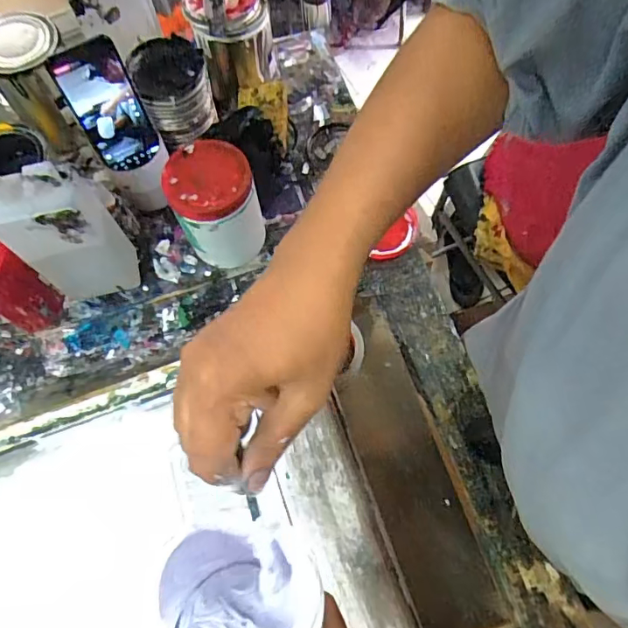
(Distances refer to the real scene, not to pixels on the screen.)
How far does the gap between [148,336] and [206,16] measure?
0.433 metres

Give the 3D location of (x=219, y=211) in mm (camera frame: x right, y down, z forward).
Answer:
(-104, -114, 554)

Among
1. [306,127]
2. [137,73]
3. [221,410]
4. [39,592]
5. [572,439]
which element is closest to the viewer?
[221,410]

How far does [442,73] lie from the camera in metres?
0.304

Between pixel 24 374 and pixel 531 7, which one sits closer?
pixel 531 7

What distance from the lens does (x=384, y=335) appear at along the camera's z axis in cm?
65.8

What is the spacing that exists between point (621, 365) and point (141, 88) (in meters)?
0.625

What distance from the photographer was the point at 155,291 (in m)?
0.681

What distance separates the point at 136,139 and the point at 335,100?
13.19 inches

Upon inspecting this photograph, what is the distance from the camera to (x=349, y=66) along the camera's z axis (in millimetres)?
1923

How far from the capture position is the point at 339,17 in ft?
6.445

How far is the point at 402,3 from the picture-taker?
6.085 feet

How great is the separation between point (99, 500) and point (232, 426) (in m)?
0.431

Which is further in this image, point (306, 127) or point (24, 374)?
point (306, 127)

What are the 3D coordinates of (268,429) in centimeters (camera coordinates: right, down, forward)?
(-2.4, 6.2, 26.7)

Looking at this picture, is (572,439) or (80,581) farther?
(80,581)

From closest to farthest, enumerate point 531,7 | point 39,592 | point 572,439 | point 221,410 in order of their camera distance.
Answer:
point 221,410, point 531,7, point 572,439, point 39,592

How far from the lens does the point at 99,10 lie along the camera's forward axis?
64.3cm

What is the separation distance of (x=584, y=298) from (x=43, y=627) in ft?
2.055

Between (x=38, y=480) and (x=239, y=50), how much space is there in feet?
2.036

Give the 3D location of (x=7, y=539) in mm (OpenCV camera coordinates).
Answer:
(-352, 259, 573)

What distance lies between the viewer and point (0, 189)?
480 mm

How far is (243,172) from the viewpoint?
1.837ft
